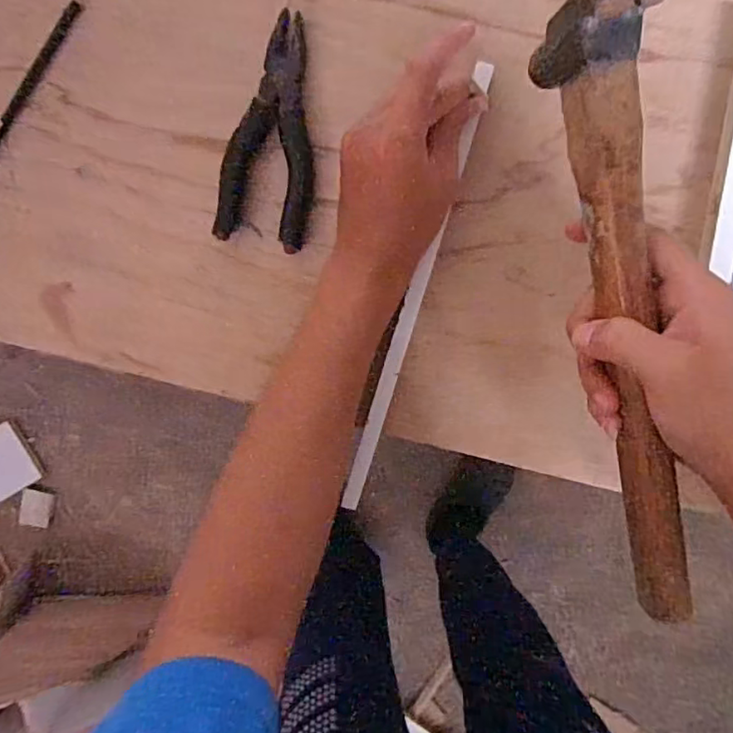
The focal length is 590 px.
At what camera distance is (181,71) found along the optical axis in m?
0.392

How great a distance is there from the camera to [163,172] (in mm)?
407

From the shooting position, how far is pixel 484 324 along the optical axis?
0.416 metres

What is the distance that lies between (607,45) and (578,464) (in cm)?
26.2

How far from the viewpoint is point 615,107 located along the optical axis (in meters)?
0.258

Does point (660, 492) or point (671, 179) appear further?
point (671, 179)

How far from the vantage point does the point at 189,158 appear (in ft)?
1.328

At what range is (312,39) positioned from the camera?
14.92 inches

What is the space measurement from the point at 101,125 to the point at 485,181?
0.264 m

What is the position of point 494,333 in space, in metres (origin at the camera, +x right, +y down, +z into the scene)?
(0.091, -0.023, 0.416)

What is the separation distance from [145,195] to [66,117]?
74 mm

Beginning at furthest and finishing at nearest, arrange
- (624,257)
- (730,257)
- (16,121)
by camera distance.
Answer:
1. (16,121)
2. (730,257)
3. (624,257)

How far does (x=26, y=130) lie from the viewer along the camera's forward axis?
0.405 meters

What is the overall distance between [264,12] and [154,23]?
2.91 inches

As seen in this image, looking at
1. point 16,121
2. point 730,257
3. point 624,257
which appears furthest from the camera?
point 16,121

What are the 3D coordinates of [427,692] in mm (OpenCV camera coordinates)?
(127, 681, 1232)

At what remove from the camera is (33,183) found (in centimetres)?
41.2

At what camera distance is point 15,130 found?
404 millimetres

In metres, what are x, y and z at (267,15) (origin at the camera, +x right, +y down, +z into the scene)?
(-0.063, -0.224, 0.377)

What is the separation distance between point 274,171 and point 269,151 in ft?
0.042

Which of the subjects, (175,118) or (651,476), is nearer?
(651,476)

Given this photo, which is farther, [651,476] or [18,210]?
[18,210]

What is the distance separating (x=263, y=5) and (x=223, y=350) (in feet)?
0.741
